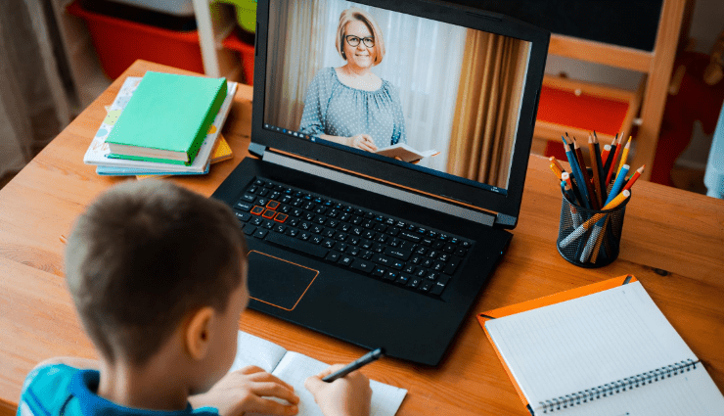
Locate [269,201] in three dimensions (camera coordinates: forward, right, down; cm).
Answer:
(101, -14, -1)

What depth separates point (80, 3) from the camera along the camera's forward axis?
2.09 m

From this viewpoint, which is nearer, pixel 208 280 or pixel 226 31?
pixel 208 280

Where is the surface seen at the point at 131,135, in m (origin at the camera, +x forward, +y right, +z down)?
(1.06, -0.37, -0.12)

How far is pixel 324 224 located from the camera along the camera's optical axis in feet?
3.19

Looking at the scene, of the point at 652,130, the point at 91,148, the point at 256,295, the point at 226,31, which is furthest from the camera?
the point at 226,31

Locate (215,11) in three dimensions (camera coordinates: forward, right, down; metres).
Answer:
(2.01, -0.45, -0.60)

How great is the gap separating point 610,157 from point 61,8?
181 cm

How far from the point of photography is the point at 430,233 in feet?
3.13

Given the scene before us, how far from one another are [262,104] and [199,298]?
1.78 feet

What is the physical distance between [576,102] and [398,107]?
107 centimetres

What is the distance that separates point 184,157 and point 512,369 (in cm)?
60

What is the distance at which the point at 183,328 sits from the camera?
58cm

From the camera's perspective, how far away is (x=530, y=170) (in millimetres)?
1105

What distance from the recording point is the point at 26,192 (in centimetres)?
104

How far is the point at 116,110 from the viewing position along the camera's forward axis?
1.17m

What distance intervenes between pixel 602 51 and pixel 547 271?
3.08 feet

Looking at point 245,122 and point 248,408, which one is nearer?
point 248,408

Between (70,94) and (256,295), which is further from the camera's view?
(70,94)

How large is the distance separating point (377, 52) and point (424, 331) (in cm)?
40

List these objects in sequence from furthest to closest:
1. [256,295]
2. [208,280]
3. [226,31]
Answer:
[226,31]
[256,295]
[208,280]

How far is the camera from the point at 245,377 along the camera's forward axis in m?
0.77

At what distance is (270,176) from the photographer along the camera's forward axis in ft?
3.49
